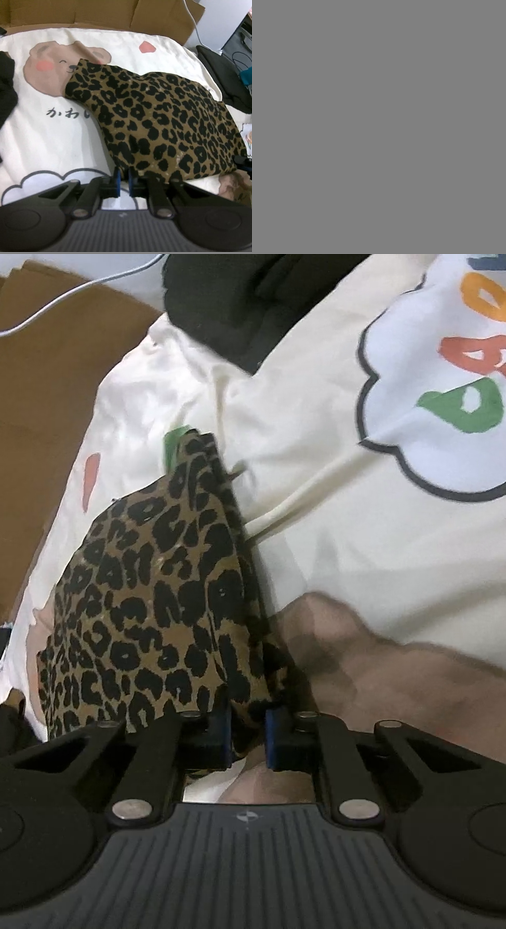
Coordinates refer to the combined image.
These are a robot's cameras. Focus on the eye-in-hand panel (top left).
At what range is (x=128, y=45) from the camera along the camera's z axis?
0.320 metres

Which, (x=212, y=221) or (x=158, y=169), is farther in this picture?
(x=158, y=169)

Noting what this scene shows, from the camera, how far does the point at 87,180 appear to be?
150 millimetres

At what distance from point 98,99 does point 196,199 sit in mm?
169

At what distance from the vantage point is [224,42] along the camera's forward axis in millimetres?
418

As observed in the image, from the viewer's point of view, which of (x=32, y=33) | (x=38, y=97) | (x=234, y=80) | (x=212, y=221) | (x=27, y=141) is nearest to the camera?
(x=212, y=221)

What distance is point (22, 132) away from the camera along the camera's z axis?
15.4cm

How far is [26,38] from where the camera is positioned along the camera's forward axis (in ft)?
0.802

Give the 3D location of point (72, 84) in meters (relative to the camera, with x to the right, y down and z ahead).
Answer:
(-0.080, -0.063, 0.196)

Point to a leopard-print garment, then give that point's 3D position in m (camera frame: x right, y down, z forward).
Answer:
(159, 124), at (0.044, -0.003, 0.184)

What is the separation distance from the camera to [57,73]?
8.70 inches

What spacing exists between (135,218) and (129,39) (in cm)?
39.8

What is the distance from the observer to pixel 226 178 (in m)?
0.201

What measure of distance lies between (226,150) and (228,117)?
87 mm

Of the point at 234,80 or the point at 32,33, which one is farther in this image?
the point at 234,80

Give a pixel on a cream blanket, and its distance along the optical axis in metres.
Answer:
(50, 132), 0.167 metres

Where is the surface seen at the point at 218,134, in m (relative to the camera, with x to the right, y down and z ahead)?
(0.182, 0.012, 0.236)

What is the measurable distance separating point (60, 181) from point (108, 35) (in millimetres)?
363

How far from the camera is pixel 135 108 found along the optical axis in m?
0.193
